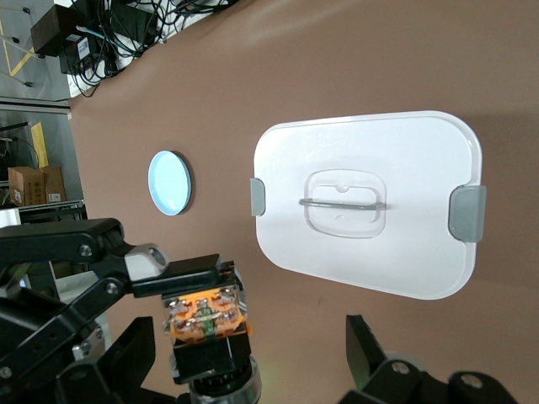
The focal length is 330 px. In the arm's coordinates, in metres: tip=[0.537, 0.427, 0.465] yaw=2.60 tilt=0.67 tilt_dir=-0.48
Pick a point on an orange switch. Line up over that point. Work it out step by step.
Orange switch: pixel (205, 316)
Spot straight below the gripper: (250, 321)
Gap right in the image ≈ 0.005 m (measured parallel to the ground, though from here the point appears left of the landing spot)
Gap up in the image ≈ 0.018 m
Image right, in the arm's axes = (cos(yaw), sin(yaw)) = (cos(2.60), sin(2.60)) = (-0.857, 0.516)
Image up, in the arm's axes = (-sin(yaw), cos(yaw)) = (-0.516, -0.857)
Move = gap right * image right + gap up * image up = 0.005 * (-0.857, 0.516) + 0.018 * (-0.516, -0.857) = (-0.014, -0.013) m
Target = tip + move = (0.537, 0.427) + (-0.014, -0.013) = (0.523, 0.414) m
Length of the move = sqrt((-0.014)^2 + (-0.013)^2) = 0.019 m
Already lined up (within 0.02 m)? 0.019 < 0.02, so yes
